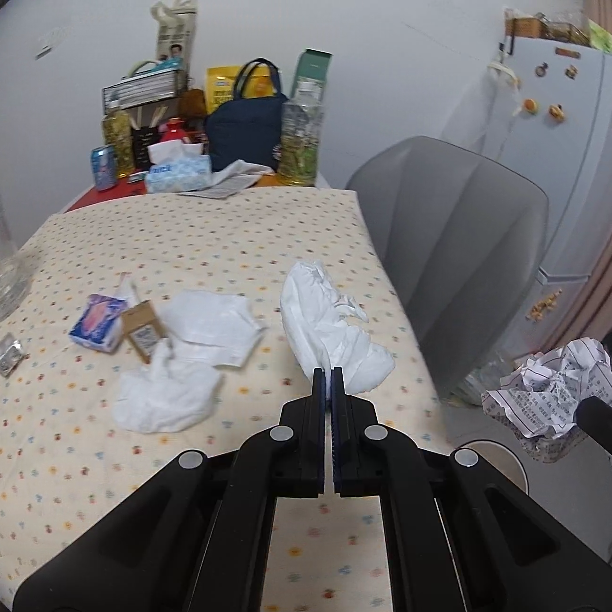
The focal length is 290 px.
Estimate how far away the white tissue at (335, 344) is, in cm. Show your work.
True size ~ 7.0 cm
Edge pixels: (290, 270), (364, 391)
Size in pixels = sqrt((364 - 290)**2 + (391 - 270)**2) = 142 px
Depth = focal length * true size / size in pixels = 290 * 7.0 / 142 = 14.3 cm
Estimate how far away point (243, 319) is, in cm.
26.4
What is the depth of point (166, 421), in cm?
18.7
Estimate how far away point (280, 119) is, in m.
0.551
